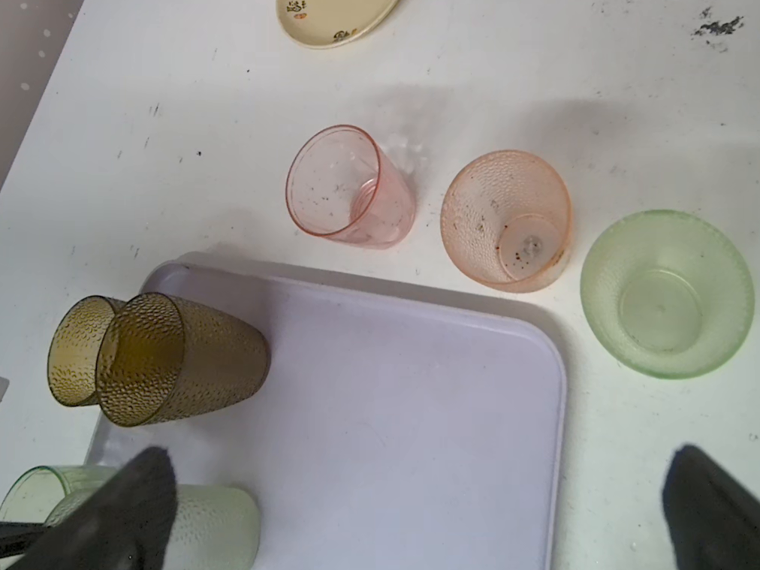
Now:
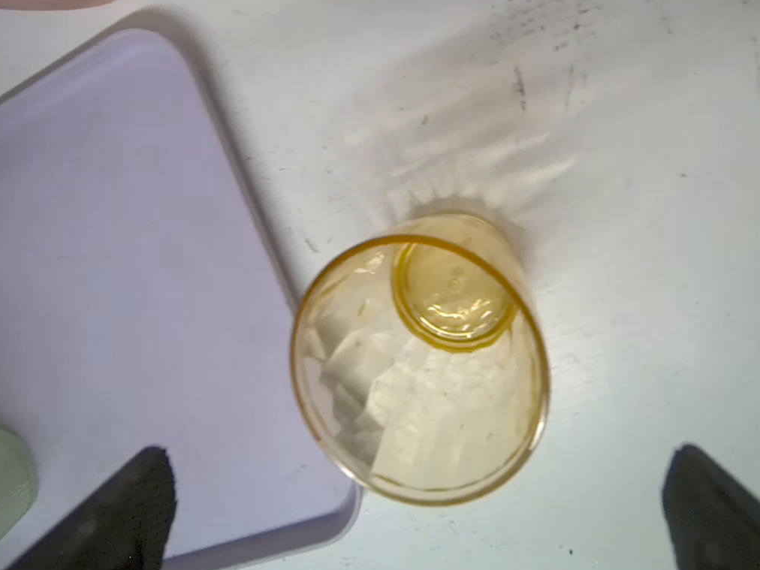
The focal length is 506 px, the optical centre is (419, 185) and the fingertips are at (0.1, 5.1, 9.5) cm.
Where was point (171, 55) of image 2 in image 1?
[554, 363]
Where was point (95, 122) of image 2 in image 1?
[455, 356]
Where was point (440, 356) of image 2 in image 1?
out of view
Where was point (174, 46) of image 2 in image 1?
[561, 359]
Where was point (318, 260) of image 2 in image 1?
out of view
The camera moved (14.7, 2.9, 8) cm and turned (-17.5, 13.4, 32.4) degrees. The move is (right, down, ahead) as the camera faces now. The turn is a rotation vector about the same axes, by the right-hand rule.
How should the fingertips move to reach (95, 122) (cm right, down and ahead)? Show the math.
In image 1: (455, 356)
Lens distortion: small
Without the rotation = (455, 356) rotated by (17.5, -13.4, -32.4) degrees = (383, 191)
Parallax in x = 383 - 95 = 288 px
Pixels from centre = 383 - 419 = -36 px
Depth = (focal length * move right - pixels from centre * move ahead) / parallax = (506 * 14.7 - (-36) * 8) / 288 = (7438.2 - (-288)) / 288 = 7726.2 / 288 = 26.8 cm
Right of the camera: about -17.2 cm
Down from the camera: about -3.1 cm
From the fingertips = (right, down, depth) - fingertips = (-17.2, -3.1, 26.8) - (0.1, 5.1, 9.5) = (-17.3, -8.2, 17.3) cm
Between the fingers? no
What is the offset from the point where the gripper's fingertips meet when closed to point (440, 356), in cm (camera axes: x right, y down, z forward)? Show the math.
In image 1: out of view, so can't triangulate
Estimated depth: about 24.4 cm
Right of the camera: about 1.0 cm
Down from the camera: about 7.7 cm
From the fingertips = (right, down, depth) - fingertips = (1.0, 7.7, 24.4) - (0.1, 5.1, 9.5) = (0.9, 2.6, 14.9) cm
Between the fingers? no
